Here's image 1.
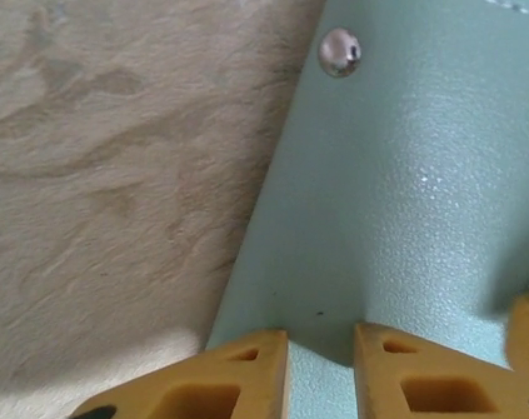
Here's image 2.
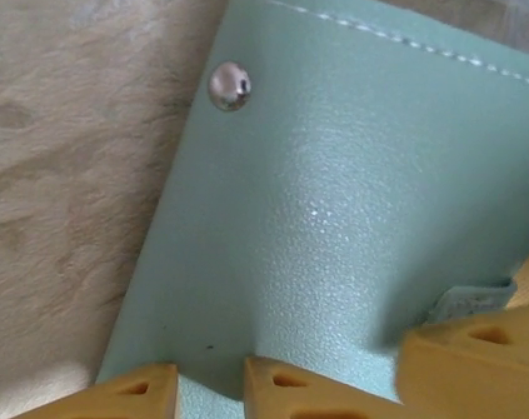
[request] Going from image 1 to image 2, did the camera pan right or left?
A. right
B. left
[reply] A
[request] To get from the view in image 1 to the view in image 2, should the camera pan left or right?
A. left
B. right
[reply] B
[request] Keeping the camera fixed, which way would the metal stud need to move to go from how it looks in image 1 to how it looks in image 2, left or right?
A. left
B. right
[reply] A
